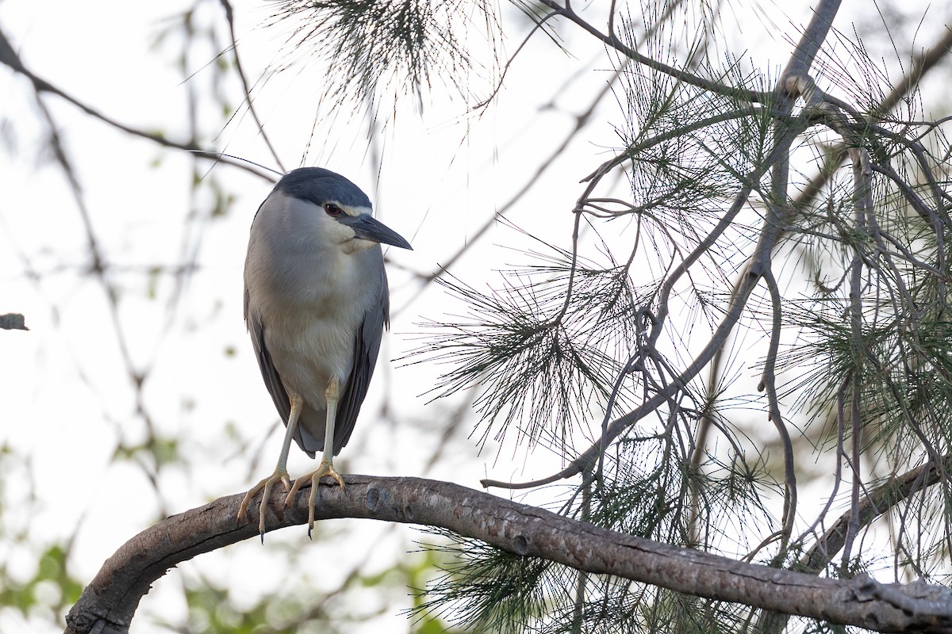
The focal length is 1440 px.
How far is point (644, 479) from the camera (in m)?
1.394
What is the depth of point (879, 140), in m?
1.370
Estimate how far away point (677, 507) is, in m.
1.395
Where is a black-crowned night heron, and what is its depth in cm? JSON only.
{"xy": [315, 315], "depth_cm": 189.3}
